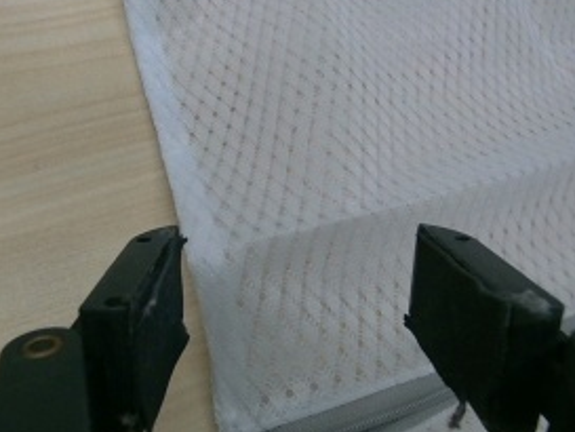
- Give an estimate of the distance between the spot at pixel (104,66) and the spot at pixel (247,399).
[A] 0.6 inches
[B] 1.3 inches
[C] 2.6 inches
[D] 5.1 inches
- D
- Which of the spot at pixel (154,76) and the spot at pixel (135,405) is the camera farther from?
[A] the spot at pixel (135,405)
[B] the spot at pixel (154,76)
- B
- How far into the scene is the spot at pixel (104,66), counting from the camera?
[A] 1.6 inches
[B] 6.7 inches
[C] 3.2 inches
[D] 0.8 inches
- B
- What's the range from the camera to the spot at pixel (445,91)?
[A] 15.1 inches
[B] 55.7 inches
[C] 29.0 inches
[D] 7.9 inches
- D
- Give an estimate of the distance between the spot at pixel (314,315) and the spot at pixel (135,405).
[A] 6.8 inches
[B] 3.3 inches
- B
